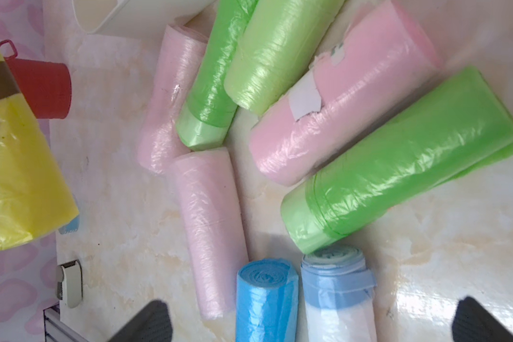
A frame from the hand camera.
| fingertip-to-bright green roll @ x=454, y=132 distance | 4 inches |
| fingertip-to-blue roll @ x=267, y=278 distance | 7 inches |
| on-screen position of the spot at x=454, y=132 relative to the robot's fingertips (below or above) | above |
